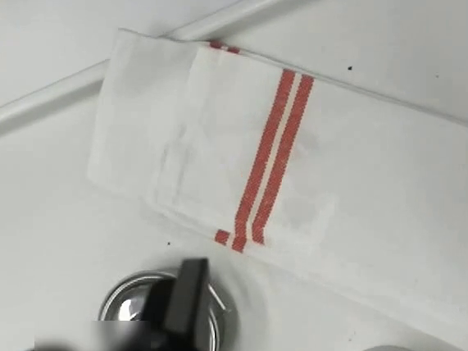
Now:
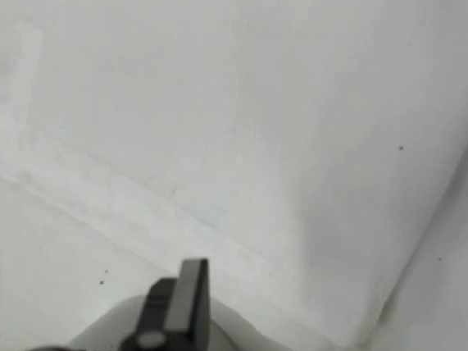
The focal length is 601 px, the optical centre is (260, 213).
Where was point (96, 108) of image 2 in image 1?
[369, 237]
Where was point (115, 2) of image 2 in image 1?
[388, 184]
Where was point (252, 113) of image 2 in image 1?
[466, 240]
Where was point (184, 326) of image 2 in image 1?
on the gripper
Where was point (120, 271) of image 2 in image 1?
[368, 330]
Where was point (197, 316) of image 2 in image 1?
on the gripper
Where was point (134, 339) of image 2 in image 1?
on the gripper
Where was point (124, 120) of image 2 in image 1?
[387, 243]
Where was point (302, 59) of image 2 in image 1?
out of view
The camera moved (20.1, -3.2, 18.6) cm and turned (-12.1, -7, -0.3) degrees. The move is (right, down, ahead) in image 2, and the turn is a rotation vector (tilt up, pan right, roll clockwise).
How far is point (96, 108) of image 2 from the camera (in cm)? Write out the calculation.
Same point in image 1: (369, 237)
Lens distortion: small
Without the rotation = (369, 237) rotated by (12.1, 7, 0.3) degrees = (450, 108)
Shift in x = 450 - 96 = 354 px
Pixels from centre = 450 - 260 = 190 px
Depth = (focal length * move right - pixels from centre * move ahead) / shift = (601 * 20.1 - 190 * 18.6) / 354 = (12080.1 - 3534) / 354 = 8546.1 / 354 = 24.1 cm
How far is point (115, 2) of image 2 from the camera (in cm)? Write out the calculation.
Same point in image 1: (388, 184)
Lens distortion: small
Without the rotation = (388, 184) rotated by (12.1, 7, 0.3) degrees = (474, 51)
Shift in x = 474 - 115 = 359 px
Pixels from centre = 474 - 260 = 214 px
Depth = (focal length * move right - pixels from centre * move ahead) / shift = (601 * 20.1 - 214 * 18.6) / 359 = (12080.1 - 3980.4) / 359 = 8099.7 / 359 = 22.6 cm
